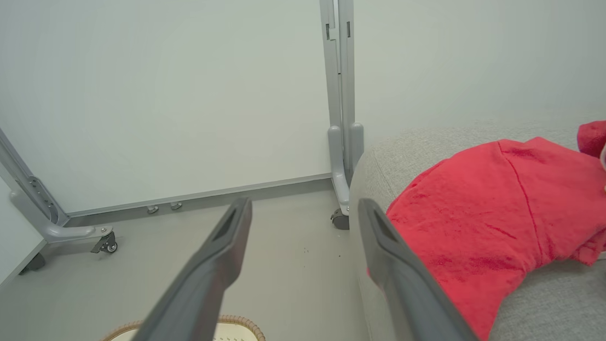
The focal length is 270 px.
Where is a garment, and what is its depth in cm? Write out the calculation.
Location: (507, 209)
Edge pixels: (465, 150), (547, 262)
Size in the image = √((547 - 465)² + (262 - 150)²) = 139 px
Actual size ≈ 10.4 cm
Distance from the camera = focal length · actual size / size in the image = 270 · 10.4 / 139 = 20.2 cm
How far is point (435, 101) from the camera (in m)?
0.769
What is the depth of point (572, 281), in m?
0.188
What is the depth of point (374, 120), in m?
0.796
